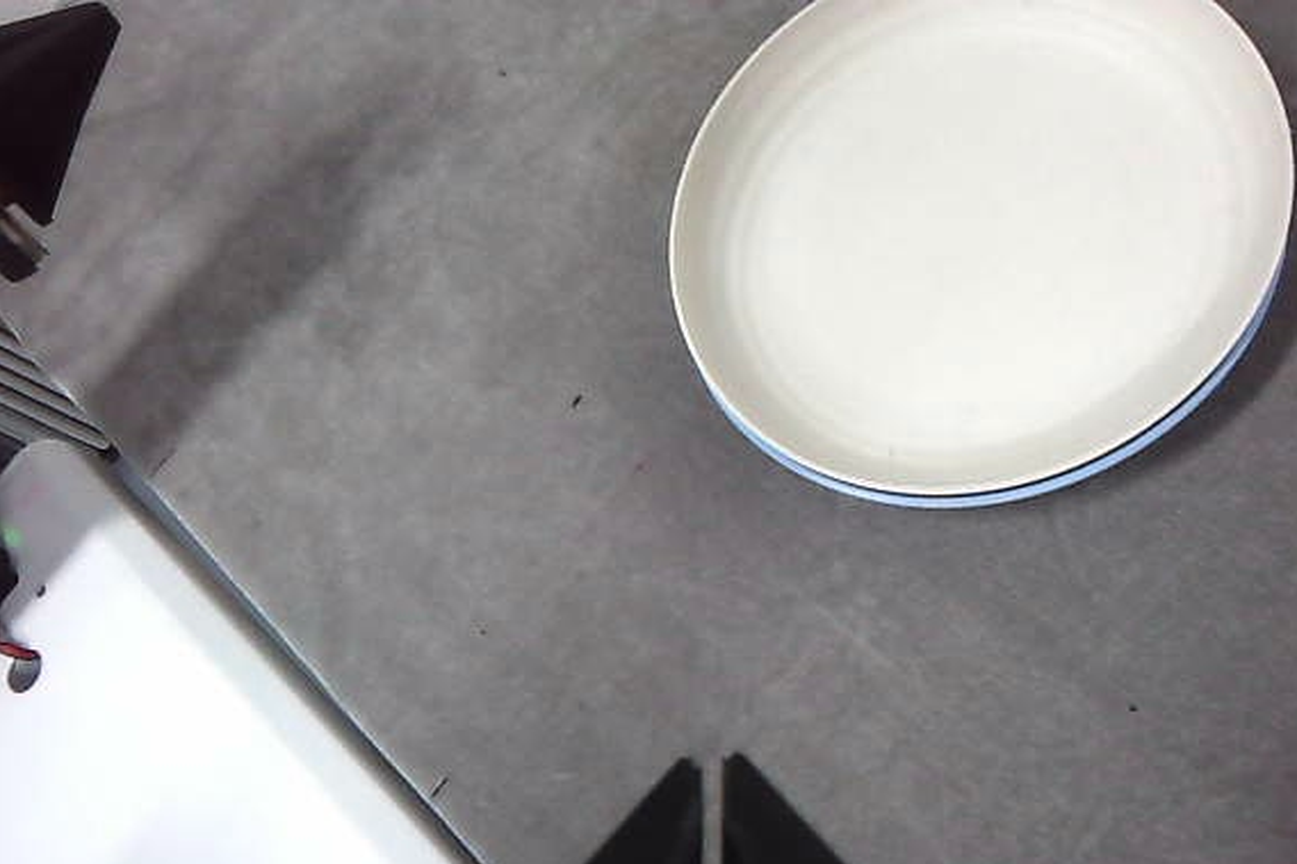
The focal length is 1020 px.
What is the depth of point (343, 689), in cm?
40.6
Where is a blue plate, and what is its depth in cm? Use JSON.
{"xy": [1033, 488], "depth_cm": 32.0}
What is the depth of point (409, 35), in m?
0.509
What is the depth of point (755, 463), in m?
0.379
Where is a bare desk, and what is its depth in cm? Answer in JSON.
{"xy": [413, 363], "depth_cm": 44.5}
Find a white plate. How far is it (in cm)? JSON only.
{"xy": [981, 240], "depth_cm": 36.7}
